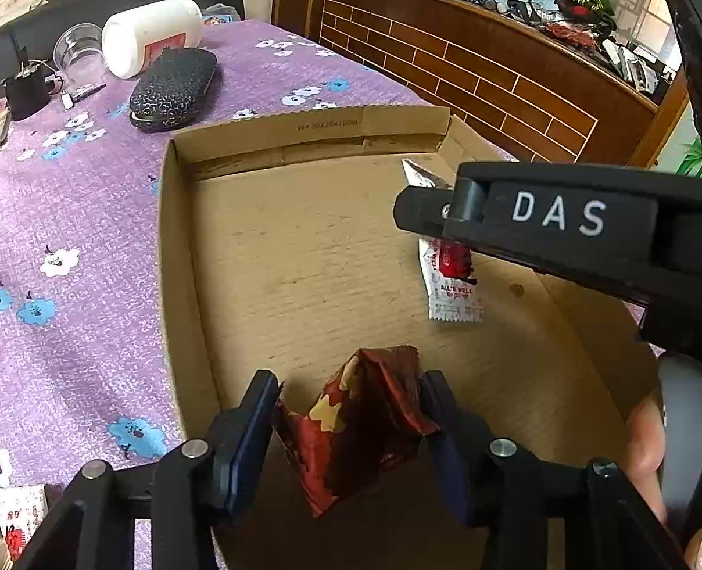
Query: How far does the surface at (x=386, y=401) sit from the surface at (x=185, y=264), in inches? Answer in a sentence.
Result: The distance of the surface at (x=185, y=264) from the surface at (x=386, y=401) is about 4.6in.
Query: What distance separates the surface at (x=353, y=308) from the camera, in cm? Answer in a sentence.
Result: Measured from the camera, the surface at (x=353, y=308) is 17.0cm away.
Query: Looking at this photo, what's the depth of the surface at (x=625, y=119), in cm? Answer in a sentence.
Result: The depth of the surface at (x=625, y=119) is 52.3cm.
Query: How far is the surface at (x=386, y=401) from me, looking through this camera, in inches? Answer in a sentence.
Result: The range from the camera to the surface at (x=386, y=401) is 3.8in.
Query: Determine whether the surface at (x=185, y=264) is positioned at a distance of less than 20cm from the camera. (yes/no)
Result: Yes.
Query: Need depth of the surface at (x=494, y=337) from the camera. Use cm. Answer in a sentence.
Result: The distance from the camera to the surface at (x=494, y=337) is 17.2cm.
